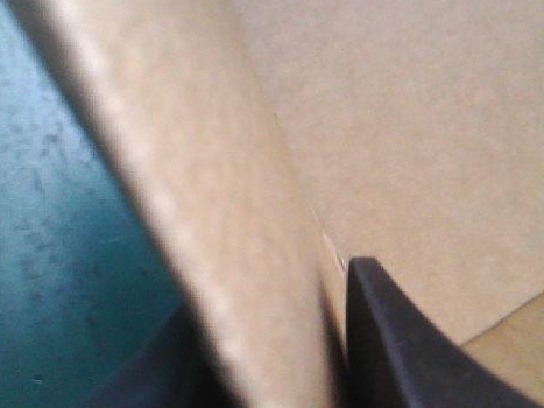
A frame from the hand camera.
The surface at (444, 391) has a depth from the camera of 2.9 inches.
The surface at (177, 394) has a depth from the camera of 2.9 inches.
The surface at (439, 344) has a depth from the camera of 3.3 inches.
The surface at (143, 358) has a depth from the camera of 3.3 inches.
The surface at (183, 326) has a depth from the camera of 3.6 inches.
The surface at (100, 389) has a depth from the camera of 3.0 inches.
